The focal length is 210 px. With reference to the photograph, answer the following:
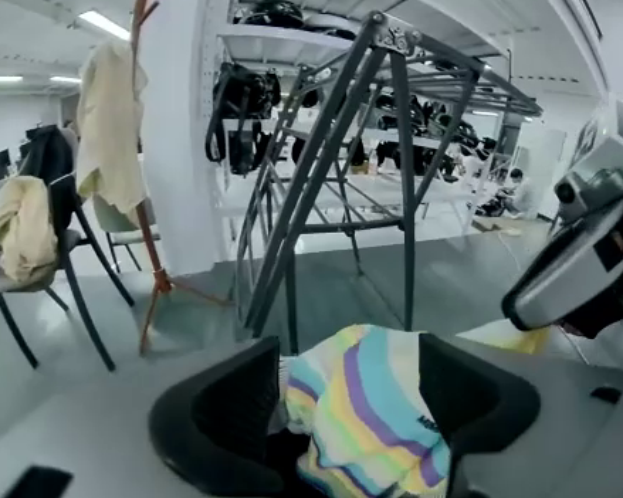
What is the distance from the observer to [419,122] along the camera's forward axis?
105.7 cm

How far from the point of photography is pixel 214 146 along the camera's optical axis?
0.882 m

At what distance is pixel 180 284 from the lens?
0.892 m

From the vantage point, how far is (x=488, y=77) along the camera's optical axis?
0.281 m

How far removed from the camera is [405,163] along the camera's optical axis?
1.212ft

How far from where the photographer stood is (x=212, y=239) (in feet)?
3.490

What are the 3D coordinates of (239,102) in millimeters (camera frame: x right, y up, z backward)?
(-343, 638, -826)

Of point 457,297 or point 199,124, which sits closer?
point 199,124

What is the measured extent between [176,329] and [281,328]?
0.445 m

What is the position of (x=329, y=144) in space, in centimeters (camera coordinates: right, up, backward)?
(2.5, 16.0, -30.3)

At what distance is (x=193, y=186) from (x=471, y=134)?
1.852 metres

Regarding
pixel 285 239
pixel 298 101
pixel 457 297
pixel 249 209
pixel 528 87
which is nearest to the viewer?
pixel 285 239

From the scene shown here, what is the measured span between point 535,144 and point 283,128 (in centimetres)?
463.2

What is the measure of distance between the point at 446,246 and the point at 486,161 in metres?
0.748

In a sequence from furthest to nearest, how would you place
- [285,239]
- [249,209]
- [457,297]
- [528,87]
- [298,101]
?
[528,87], [457,297], [249,209], [298,101], [285,239]

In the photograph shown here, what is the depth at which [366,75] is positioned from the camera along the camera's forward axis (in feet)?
0.842

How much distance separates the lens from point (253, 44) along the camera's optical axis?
791mm

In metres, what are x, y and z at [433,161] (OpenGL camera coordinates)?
(0.264, 0.192, -0.396)

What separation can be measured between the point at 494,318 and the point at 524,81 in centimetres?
486.4

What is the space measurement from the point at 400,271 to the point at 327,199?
2.027 feet

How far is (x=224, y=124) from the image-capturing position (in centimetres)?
88.3

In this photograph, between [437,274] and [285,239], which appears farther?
[437,274]

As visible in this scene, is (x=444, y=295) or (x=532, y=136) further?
(x=532, y=136)
